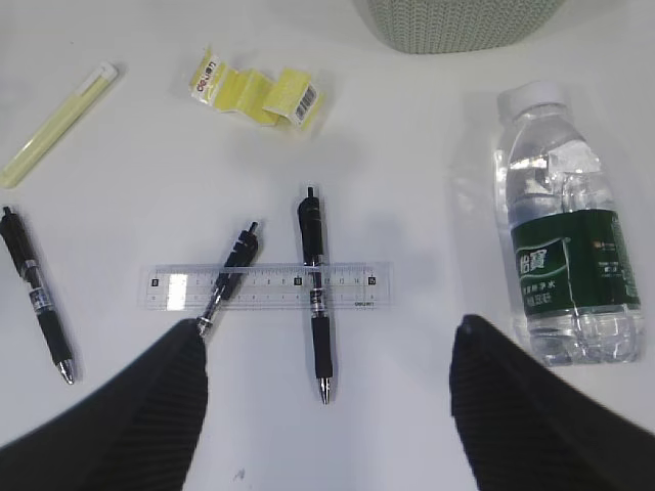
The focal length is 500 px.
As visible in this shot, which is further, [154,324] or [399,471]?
[154,324]

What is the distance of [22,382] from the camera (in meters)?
0.35

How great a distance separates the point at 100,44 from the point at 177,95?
0.292ft

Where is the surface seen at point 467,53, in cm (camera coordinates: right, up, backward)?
(10.5, 13.2, -38.5)

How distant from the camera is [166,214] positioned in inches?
14.85

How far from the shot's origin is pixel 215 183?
1.245ft

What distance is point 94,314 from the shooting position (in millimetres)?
362

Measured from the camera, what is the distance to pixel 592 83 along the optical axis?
0.37m

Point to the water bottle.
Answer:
[568, 257]

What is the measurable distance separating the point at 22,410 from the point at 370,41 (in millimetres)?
370

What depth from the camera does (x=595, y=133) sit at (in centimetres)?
35.7

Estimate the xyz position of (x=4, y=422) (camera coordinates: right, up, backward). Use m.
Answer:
(-0.224, -0.136, -0.348)

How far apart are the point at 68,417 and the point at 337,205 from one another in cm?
29.4

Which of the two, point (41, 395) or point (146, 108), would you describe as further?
point (146, 108)

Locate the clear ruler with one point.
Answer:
(267, 285)

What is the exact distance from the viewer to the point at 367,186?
1.197 ft

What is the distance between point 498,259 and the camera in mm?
341

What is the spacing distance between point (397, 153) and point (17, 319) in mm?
302

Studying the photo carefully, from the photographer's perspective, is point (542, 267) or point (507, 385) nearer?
point (507, 385)
